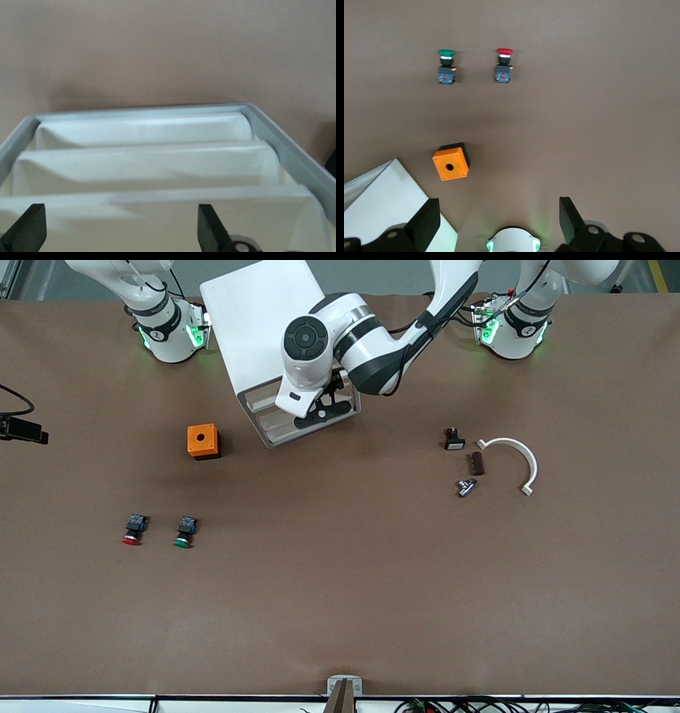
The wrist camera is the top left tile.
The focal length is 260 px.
Per the wrist feed, pointing the jaws at the drawer at (x=123, y=225) needs a move down.
